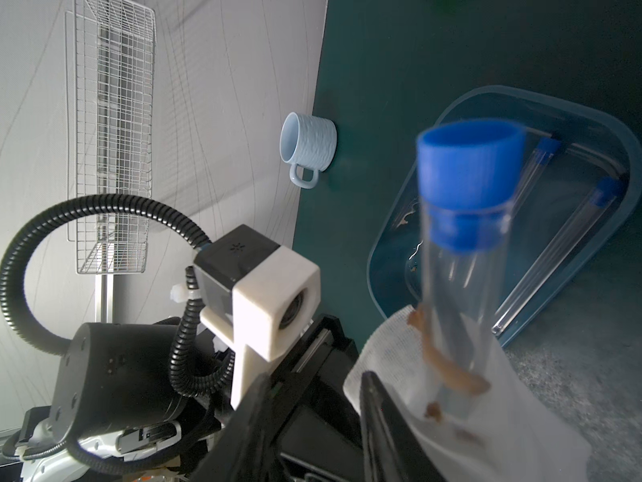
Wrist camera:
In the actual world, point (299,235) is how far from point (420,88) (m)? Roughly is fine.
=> My estimate is 0.39 m.
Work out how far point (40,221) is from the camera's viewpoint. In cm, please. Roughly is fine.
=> I'd say 13 cm.
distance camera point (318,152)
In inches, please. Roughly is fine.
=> Looks like 20 in.
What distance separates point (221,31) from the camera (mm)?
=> 519 mm from the camera.
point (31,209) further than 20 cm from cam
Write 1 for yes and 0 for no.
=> 1
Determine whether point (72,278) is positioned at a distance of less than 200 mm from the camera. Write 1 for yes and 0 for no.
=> 0
